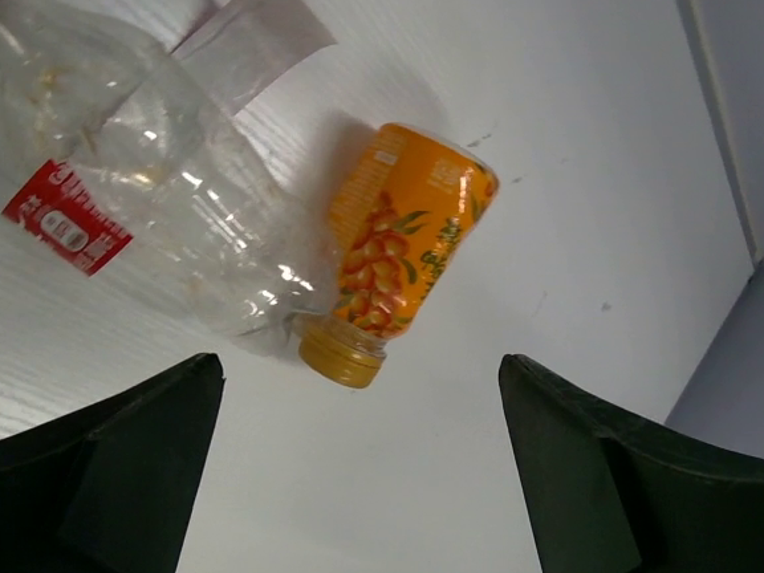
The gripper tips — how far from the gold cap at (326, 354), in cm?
The gold cap at (326, 354) lies roughly 9.0 centimetres from the fingertips.

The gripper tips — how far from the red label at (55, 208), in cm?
The red label at (55, 208) lies roughly 10.0 centimetres from the fingertips.

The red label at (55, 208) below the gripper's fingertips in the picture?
No.

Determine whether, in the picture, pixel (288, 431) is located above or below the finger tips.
Pixel (288, 431) appears below the finger tips in the picture.

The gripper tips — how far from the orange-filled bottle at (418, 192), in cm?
The orange-filled bottle at (418, 192) lies roughly 9.1 centimetres from the fingertips.

